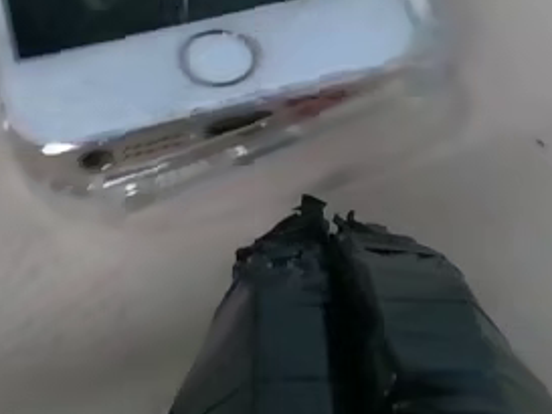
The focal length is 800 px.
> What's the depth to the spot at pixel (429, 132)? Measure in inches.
4.7 inches
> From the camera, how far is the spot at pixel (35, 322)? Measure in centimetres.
10.7 centimetres
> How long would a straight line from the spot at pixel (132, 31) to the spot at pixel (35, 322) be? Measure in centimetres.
4.7 centimetres
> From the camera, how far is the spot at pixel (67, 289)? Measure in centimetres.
10.9 centimetres
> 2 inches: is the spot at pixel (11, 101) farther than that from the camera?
yes
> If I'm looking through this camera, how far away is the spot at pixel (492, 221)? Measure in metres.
0.113 metres
